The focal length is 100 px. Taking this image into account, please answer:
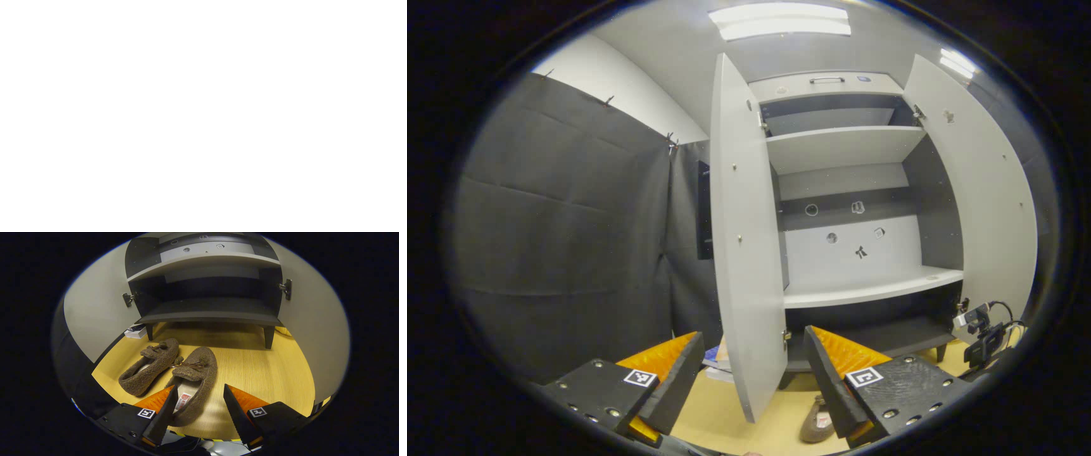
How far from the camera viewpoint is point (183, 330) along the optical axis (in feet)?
1.448

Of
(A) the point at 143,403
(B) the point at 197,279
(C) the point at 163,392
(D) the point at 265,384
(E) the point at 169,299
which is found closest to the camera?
(A) the point at 143,403

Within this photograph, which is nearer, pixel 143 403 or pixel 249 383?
pixel 143 403

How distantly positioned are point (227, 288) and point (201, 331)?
280 millimetres

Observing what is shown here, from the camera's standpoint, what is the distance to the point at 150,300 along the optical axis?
0.357 metres

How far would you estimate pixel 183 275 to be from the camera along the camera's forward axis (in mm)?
391

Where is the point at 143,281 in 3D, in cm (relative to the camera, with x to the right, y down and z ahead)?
(-23.7, -31.3, 27.8)

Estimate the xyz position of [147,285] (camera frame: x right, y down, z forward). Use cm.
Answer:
(-23.0, -30.2, 30.6)

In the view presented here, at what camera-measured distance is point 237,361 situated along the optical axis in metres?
0.276

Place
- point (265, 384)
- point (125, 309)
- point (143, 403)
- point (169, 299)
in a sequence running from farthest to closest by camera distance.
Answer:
1. point (169, 299)
2. point (125, 309)
3. point (265, 384)
4. point (143, 403)

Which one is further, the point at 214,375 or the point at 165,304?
the point at 165,304

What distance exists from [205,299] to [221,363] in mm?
297

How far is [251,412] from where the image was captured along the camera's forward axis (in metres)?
0.061

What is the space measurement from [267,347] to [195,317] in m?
0.270

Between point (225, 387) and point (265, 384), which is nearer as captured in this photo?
point (225, 387)

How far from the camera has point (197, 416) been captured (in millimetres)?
169

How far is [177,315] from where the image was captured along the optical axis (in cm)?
28.0

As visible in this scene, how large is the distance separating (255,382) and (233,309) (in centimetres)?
24.6

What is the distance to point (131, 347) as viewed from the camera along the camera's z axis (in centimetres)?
39.8

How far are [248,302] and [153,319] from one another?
0.354 meters

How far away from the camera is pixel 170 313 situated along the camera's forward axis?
0.299 m

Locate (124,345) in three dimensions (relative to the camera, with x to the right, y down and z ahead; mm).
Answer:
(-408, -6, 425)

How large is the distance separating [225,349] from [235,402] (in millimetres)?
244
